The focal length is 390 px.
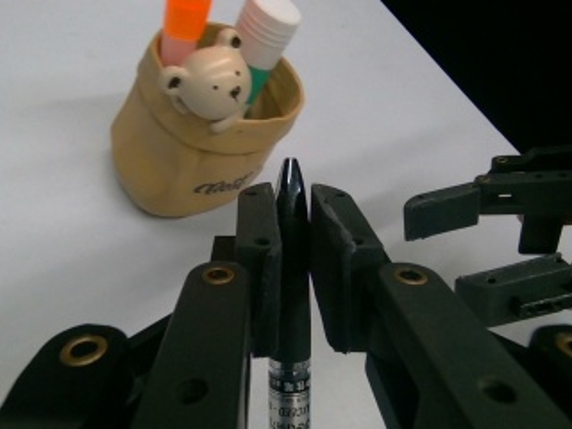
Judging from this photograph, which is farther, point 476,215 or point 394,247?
point 394,247

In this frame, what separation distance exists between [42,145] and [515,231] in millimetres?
394

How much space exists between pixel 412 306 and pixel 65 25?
0.28 meters

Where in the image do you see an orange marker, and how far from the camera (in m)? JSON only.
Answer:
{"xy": [185, 22], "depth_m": 0.145}

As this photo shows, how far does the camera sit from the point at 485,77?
792mm

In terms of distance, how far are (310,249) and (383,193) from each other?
231 mm

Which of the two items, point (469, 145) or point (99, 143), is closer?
point (99, 143)

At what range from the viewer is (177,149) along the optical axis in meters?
0.17

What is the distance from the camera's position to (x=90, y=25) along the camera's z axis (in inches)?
10.16

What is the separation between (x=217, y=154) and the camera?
0.17 meters

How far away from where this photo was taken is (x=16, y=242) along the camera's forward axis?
16.8 cm

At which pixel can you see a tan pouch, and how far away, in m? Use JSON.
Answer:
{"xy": [190, 152], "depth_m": 0.168}

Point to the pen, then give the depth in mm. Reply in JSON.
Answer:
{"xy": [292, 295], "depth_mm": 92}

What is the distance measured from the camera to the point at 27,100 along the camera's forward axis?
0.21 metres

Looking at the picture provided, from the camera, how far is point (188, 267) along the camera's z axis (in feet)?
0.66

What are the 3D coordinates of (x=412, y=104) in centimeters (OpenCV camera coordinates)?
(13.2, -11.5, 41.4)

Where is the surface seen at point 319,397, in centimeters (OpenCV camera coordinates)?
(1.7, 9.4, 20.0)

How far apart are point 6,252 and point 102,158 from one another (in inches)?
2.79

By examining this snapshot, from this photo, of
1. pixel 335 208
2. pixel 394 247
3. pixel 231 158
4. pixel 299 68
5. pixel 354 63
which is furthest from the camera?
pixel 354 63

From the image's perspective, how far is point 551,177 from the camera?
0.20m
